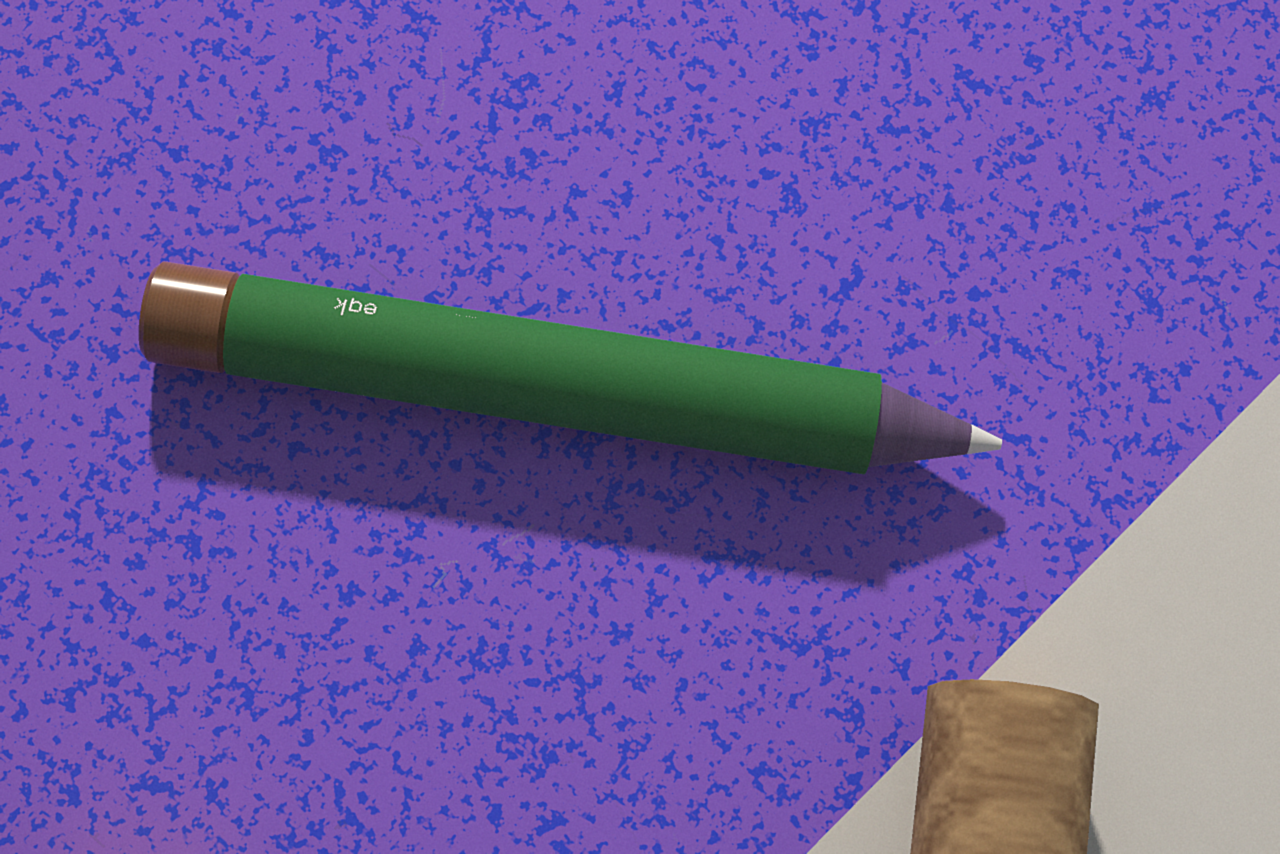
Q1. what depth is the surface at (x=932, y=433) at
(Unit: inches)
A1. 13.0 inches or so.

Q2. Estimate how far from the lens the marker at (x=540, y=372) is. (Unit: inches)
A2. The depth is 12.8 inches.

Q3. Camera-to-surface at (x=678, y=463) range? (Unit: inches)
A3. 13.4 inches.

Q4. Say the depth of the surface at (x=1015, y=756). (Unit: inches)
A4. Looks like 11.9 inches.

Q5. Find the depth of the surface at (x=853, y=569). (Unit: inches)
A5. Close to 13.2 inches.

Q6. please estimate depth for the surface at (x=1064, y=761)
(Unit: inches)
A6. Around 12.0 inches.

